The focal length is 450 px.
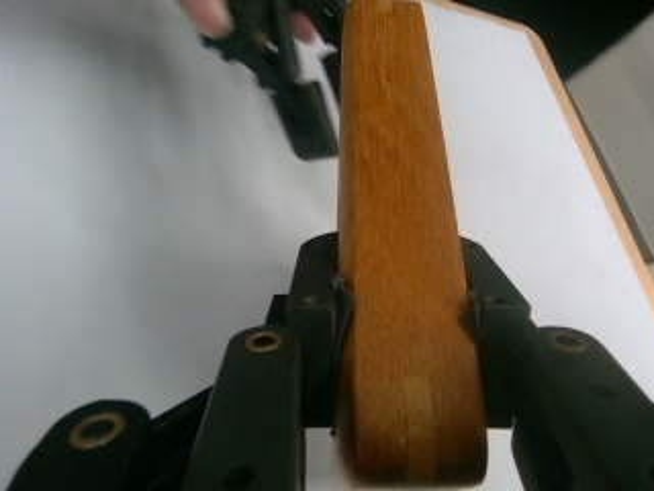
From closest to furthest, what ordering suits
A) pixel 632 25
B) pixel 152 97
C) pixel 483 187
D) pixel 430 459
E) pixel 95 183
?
1. pixel 430 459
2. pixel 95 183
3. pixel 152 97
4. pixel 483 187
5. pixel 632 25

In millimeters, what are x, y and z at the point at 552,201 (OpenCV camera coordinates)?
(202, -39, 386)

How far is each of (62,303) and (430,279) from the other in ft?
0.605

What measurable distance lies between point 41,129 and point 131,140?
41 millimetres

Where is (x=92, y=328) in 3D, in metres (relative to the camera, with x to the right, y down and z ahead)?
(-0.105, 0.037, 0.205)

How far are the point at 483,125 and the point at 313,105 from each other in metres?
0.240

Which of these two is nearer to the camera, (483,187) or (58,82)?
(58,82)

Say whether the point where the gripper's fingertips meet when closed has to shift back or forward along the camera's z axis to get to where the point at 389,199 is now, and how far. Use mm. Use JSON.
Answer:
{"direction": "back", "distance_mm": 22}

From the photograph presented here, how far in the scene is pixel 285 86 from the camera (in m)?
0.193

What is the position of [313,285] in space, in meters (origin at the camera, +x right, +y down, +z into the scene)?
(-0.002, 0.008, 0.084)

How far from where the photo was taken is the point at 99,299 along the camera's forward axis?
210 mm

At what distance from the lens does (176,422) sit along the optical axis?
0.217ft

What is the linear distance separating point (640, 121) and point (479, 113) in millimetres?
1502

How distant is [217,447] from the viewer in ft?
0.172

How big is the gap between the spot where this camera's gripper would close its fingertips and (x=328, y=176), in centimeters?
18.7

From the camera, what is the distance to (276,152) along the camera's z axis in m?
0.283

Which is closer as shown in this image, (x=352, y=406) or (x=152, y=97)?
(x=352, y=406)

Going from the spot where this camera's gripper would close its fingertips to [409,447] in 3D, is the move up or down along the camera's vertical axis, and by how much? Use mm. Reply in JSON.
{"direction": "down", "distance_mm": 25}

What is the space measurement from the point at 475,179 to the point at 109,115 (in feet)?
0.853

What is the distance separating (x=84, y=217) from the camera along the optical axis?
8.72 inches

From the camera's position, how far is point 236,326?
0.759 ft

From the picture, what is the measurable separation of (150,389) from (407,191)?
0.550ft

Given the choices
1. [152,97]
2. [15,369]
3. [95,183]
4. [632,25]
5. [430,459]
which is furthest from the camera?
[632,25]

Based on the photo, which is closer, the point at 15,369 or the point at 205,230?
the point at 15,369

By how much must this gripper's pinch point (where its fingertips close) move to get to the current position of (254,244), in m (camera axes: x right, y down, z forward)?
(-0.055, -0.007, 0.141)

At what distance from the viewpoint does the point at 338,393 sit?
0.254 ft

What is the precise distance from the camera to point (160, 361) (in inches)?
8.31
